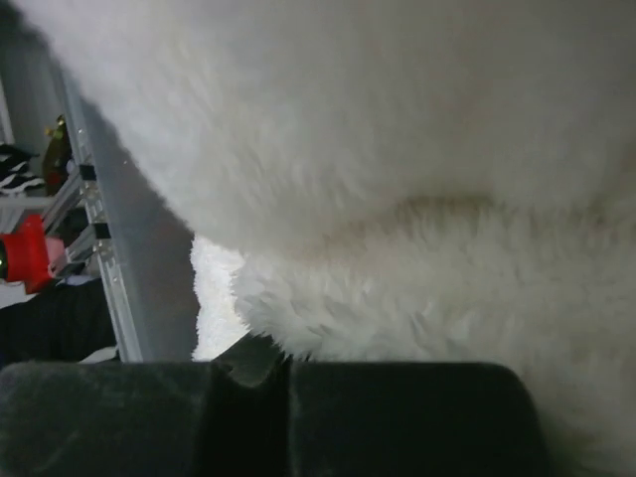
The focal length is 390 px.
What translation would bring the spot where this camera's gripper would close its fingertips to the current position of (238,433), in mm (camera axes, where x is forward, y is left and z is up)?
(-100, 4, -5)

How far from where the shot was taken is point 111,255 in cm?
70.9

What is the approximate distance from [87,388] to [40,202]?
1.924 meters

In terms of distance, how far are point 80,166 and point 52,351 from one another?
0.389 meters

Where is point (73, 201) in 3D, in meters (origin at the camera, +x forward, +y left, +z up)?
(0.750, 0.481, 0.077)

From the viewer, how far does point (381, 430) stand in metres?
0.030

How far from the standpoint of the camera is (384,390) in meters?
0.032

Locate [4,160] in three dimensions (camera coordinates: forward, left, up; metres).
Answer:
(1.498, 1.229, 0.312)

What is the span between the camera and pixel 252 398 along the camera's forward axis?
0.045m

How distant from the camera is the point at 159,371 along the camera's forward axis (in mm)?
34

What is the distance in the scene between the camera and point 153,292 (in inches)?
24.42

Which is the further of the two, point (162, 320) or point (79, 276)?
point (79, 276)

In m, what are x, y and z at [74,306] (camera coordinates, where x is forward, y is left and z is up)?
(0.809, 0.517, -0.138)

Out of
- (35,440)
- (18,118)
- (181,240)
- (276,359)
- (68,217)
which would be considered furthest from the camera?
(18,118)

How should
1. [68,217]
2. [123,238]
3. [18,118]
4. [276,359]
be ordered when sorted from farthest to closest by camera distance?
[18,118] → [68,217] → [123,238] → [276,359]

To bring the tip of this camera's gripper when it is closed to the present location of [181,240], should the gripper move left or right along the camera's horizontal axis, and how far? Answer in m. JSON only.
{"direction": "left", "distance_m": 0.194}

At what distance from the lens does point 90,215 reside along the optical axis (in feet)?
2.313

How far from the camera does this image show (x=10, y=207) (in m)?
1.545

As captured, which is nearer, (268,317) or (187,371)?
(187,371)

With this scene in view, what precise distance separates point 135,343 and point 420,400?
0.742 m

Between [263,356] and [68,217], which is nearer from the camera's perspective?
[263,356]

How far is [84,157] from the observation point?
73.8 centimetres

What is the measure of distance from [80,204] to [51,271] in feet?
0.637

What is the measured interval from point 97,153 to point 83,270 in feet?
0.841

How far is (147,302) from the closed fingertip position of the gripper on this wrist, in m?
0.568

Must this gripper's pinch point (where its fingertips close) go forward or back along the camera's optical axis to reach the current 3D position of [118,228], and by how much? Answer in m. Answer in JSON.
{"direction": "forward", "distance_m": 0.537}

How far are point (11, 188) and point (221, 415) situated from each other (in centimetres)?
192.7
